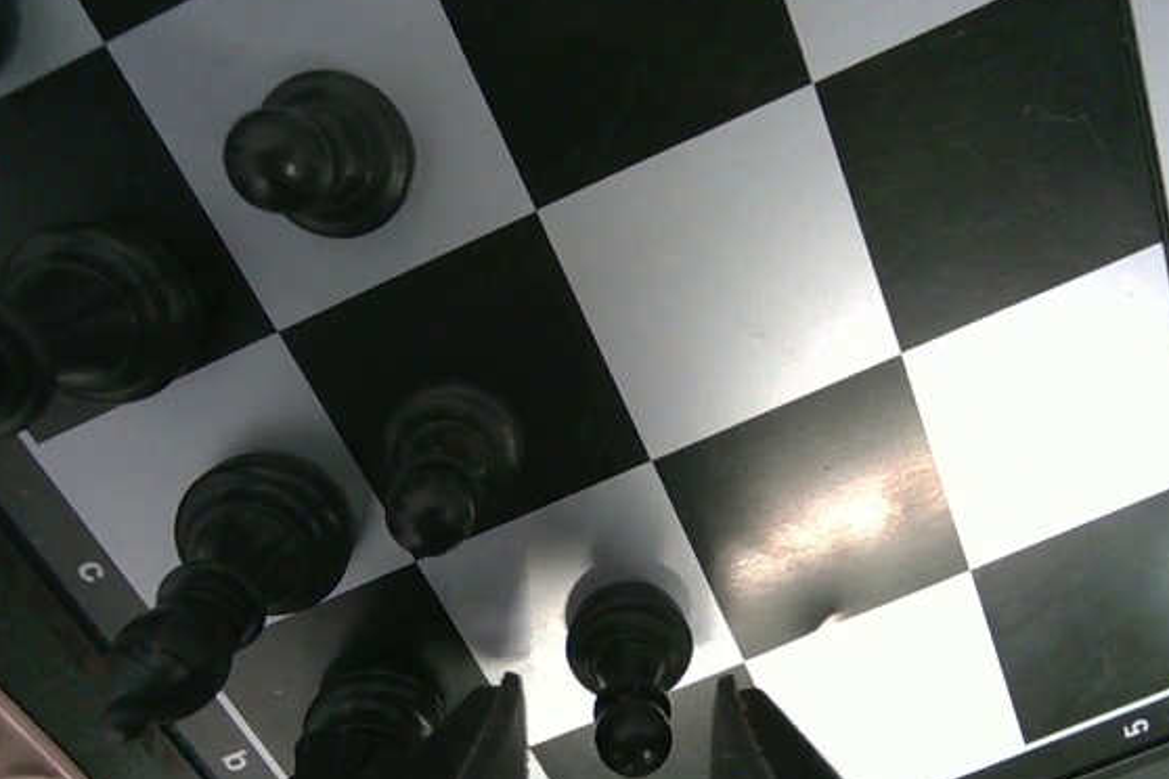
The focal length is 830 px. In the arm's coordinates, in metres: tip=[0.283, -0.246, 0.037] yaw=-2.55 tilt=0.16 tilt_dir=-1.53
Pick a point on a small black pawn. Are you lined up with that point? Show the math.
Small black pawn: at (629, 637)
Going straight down, the gripper lands at: (622, 729)
Offset right in the picture ≈ 0.001 m
Offset up in the picture ≈ 0.010 m
Picture right, in the arm's axes = (cos(yaw), sin(yaw)) = (cos(-2.55), sin(-2.55)) = (-0.830, -0.558)
Picture up, in the arm's axes = (-sin(yaw), cos(yaw)) = (0.558, -0.830)
Move = offset right × picture right + offset up × picture up = 0.001 × (-0.830, -0.558) + 0.010 × (0.558, -0.830) = (0.005, -0.009) m
Target = tip + move = (0.283, -0.246) + (0.005, -0.009) = (0.288, -0.255) m
Length of the move = √(0.005² + (-0.009)²) = 0.010 m
Lined up (within 0.02 m)? 0.010 < 0.02, so yes
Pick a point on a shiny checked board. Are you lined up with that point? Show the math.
Shiny checked board: at (853, 260)
Going straight down, the gripper lands at: (622, 729)
Offset right in the picture ≈ 0.027 m
Offset up in the picture ≈ 0.052 m
Picture right, in the arm's axes = (cos(yaw), sin(yaw)) = (cos(-2.55), sin(-2.55)) = (-0.830, -0.558)
Picture up, in the arm's axes = (-sin(yaw), cos(yaw)) = (0.558, -0.830)
Move = offset right × picture right + offset up × picture up = 0.027 × (-0.830, -0.558) + 0.052 × (0.558, -0.830) = (0.007, -0.058) m
Target = tip + move = (0.283, -0.246) + (0.007, -0.058) = (0.290, -0.304) m
Length of the move = √(0.007² + (-0.058)²) = 0.058 m
Lined up (within 0.02 m)? 0.058 ≥ 0.02, so no
